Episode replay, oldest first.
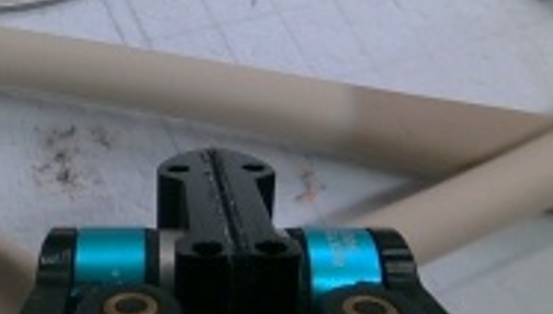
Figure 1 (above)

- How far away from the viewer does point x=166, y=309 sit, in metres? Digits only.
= 0.069
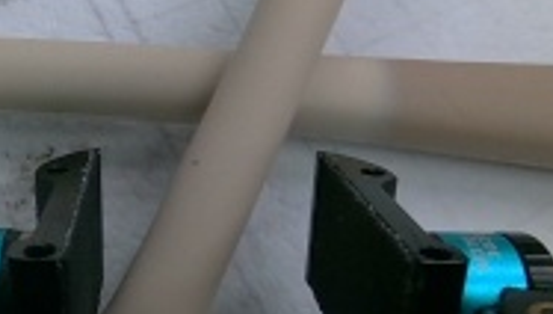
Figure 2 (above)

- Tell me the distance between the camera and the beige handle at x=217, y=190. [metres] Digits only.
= 0.097
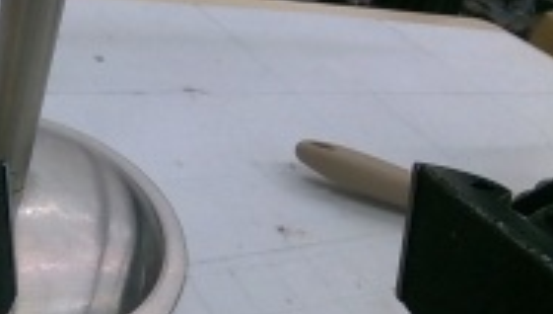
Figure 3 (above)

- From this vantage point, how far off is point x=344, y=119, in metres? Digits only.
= 0.410
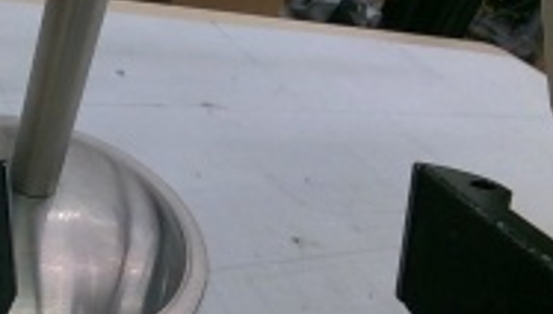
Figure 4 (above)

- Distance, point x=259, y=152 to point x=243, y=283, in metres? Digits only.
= 0.109
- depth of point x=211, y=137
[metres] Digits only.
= 0.351
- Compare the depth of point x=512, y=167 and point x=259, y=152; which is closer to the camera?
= point x=259, y=152
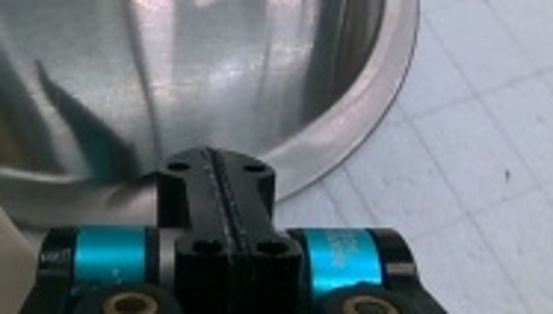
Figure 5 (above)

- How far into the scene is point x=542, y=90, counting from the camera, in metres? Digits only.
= 0.164
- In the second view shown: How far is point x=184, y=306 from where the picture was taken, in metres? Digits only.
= 0.093
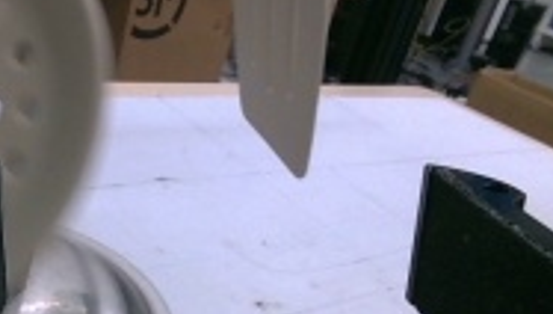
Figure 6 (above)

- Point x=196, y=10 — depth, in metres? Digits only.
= 1.995
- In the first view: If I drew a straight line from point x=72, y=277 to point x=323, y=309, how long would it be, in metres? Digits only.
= 0.032
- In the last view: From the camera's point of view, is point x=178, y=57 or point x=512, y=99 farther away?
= point x=512, y=99
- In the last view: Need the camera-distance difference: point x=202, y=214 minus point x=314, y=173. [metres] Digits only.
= -0.104
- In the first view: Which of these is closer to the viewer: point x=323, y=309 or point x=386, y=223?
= point x=323, y=309
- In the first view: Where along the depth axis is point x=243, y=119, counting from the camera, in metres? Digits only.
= 0.144
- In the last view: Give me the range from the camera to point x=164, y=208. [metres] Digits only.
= 0.364
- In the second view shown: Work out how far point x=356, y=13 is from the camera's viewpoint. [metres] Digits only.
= 0.149
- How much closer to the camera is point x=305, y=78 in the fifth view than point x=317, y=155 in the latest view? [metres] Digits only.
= 0.368
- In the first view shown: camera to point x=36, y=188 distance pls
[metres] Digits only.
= 0.128
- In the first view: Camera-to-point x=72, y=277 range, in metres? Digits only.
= 0.079
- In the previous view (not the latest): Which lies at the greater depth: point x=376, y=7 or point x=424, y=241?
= point x=376, y=7
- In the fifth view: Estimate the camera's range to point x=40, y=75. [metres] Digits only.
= 0.118
